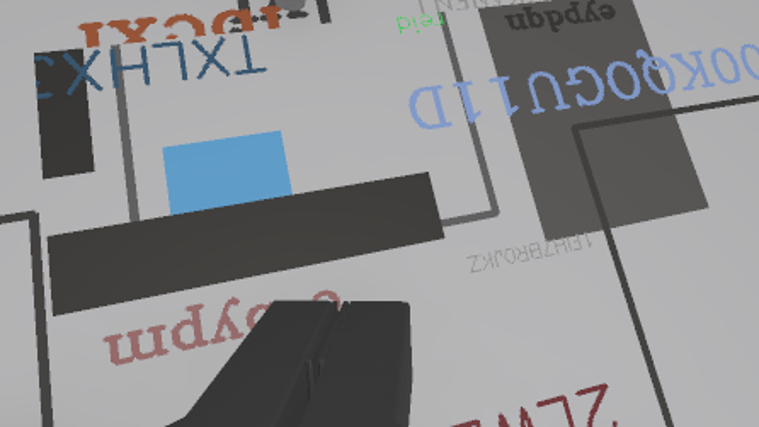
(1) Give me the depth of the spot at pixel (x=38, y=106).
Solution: About 122 millimeters.
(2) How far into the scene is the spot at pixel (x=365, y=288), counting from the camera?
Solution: 123 millimeters from the camera.
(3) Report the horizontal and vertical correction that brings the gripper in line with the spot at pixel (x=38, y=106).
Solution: Just 56 millimeters to the left and 31 millimeters up.
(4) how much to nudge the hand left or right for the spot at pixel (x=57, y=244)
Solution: Maybe 48 millimeters to the left.
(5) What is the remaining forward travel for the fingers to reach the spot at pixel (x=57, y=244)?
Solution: 9 millimeters along the approach axis.
